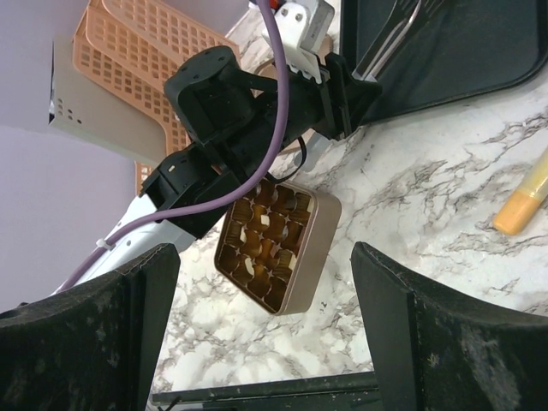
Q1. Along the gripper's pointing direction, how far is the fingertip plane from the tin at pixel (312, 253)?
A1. Looks like 17.0 cm.

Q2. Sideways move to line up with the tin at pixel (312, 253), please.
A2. Around 5.6 cm right.

